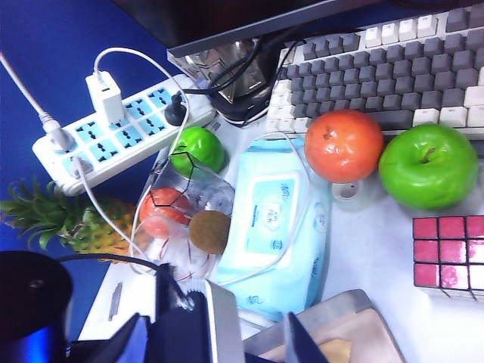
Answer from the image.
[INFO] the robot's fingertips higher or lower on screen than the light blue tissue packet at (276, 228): Lower.
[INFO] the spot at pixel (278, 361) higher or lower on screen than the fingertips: Lower.
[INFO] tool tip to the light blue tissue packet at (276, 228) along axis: 24 centimeters.
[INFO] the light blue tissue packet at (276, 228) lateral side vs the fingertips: Right.
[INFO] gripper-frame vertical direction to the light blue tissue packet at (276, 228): Down.
